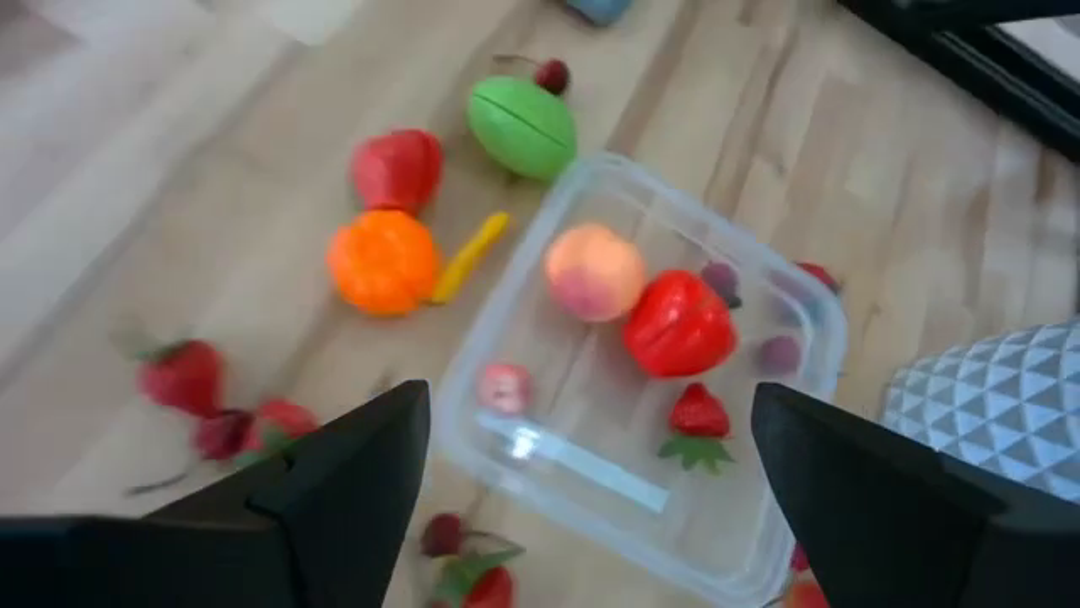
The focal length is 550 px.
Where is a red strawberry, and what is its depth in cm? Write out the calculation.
Location: (699, 419)
Edge pixels: (680, 399), (717, 436)
Size in the image = √((717 - 680)² + (436 - 399)²) = 52 px
Actual size ≈ 2.7 cm
Distance from the camera = focal length × actual size / size in the image = 550 × 2.7 / 52 = 28.6 cm
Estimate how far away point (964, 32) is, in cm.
48.1
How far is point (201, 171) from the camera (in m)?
0.28
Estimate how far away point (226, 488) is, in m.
0.06
